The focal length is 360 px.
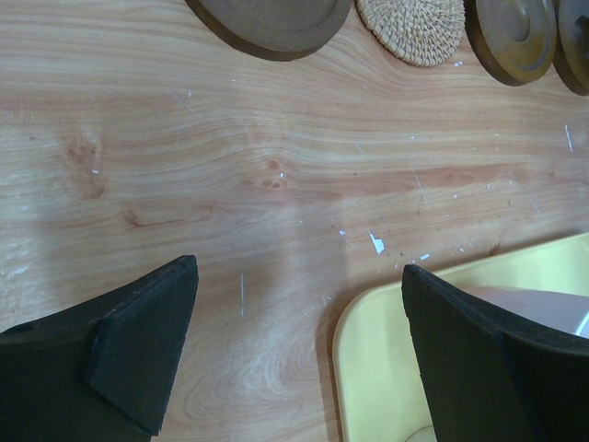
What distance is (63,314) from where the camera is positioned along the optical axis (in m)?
0.085

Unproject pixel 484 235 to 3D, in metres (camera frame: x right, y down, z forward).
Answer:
(0.144, 0.009, 0.278)

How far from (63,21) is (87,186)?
0.242 feet

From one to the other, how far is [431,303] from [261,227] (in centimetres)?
10.5

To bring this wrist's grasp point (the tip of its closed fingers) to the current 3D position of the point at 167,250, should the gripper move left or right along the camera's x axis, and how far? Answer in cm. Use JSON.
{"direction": "left", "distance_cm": 6.3}

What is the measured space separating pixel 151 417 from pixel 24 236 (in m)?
0.097

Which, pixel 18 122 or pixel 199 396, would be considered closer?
pixel 18 122

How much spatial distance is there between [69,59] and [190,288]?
117 mm

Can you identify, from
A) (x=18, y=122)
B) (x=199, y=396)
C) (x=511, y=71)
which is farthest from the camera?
(x=511, y=71)

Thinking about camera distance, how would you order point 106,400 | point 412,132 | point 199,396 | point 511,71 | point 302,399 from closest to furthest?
1. point 106,400
2. point 199,396
3. point 302,399
4. point 412,132
5. point 511,71

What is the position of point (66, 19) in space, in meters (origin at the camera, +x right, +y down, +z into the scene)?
(-0.104, -0.091, 0.158)

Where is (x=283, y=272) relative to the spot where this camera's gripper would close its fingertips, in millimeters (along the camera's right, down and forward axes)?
(-8, 8, 51)

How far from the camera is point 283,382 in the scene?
197mm

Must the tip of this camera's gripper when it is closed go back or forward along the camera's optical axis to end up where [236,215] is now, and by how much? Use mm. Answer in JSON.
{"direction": "forward", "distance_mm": 40}

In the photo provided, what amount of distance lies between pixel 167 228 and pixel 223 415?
0.099 m

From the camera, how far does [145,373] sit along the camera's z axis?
10.2 cm

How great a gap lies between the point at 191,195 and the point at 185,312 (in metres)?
0.066

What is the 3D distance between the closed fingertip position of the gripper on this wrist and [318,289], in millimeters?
65

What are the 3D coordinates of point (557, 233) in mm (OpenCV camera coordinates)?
(234, 8, 323)

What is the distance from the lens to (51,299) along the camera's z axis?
5.95 inches

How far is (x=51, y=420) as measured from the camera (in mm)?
67

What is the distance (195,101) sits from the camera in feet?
0.599

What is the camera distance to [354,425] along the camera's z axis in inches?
8.31

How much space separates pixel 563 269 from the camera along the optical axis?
321mm

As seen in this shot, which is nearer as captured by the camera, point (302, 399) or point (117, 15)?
point (117, 15)

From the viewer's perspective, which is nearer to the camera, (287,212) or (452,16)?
(287,212)

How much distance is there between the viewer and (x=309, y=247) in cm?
20.8
